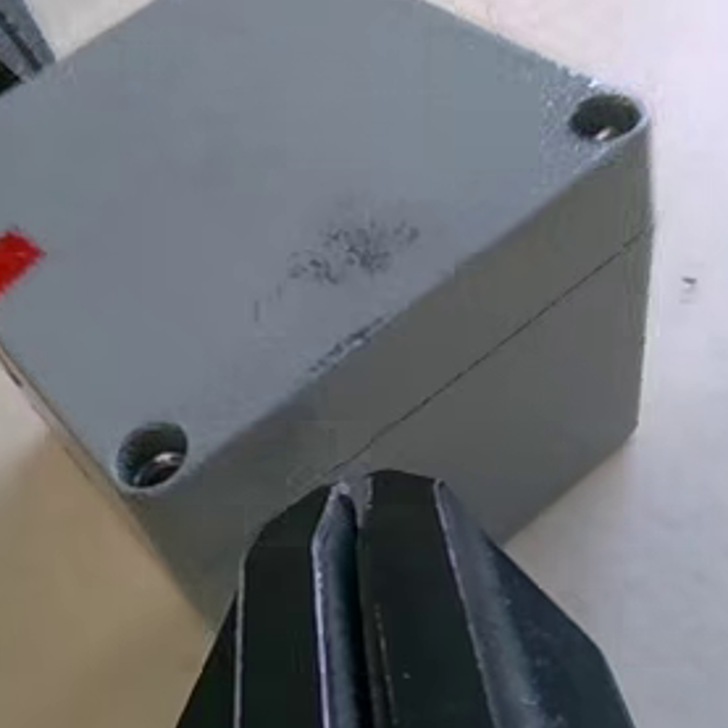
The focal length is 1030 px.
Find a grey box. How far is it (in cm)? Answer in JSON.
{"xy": [306, 232], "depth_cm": 11.0}
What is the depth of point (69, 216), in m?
0.124
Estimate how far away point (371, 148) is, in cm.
11.5
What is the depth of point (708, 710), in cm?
12.7
